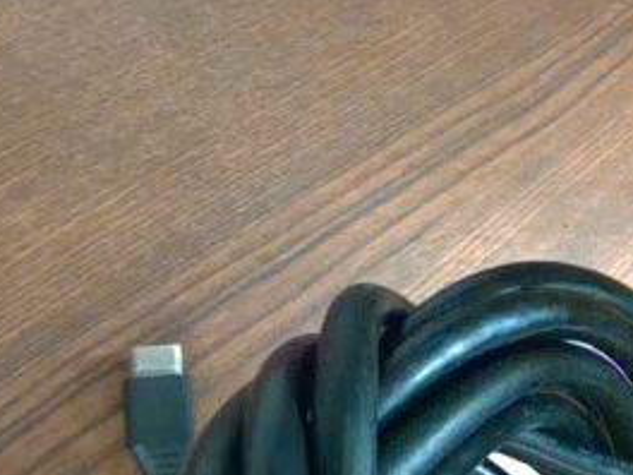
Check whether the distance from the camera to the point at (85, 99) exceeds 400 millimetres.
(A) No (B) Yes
(A) No
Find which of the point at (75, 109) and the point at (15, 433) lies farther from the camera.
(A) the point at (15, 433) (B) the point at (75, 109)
(B) the point at (75, 109)
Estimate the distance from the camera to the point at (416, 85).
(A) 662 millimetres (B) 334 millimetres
(B) 334 millimetres
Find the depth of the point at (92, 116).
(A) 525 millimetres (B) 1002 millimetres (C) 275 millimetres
(C) 275 millimetres
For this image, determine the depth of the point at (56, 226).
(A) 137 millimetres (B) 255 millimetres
(B) 255 millimetres
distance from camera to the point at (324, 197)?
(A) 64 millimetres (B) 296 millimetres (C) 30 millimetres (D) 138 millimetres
(B) 296 millimetres
